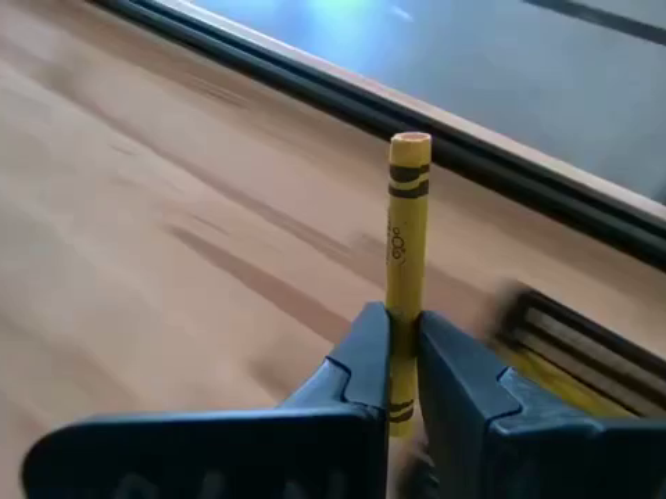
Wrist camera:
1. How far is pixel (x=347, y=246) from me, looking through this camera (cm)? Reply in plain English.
Relative to the camera, pixel (x=347, y=246) sits at a depth of 29.4 centimeters.
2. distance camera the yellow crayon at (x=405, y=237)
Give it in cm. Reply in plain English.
Looking through the camera, the yellow crayon at (x=405, y=237) is about 9.5 centimeters away.
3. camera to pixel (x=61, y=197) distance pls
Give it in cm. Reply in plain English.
The camera is separated from pixel (x=61, y=197) by 35.7 centimeters.
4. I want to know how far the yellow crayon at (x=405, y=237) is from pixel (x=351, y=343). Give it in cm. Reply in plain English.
Going straight from the yellow crayon at (x=405, y=237) to pixel (x=351, y=343) covers 2.6 centimeters.
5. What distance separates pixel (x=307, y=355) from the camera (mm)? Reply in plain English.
From where the picture was taken, pixel (x=307, y=355) is about 268 millimeters away.
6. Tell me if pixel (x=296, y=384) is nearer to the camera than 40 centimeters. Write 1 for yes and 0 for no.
1
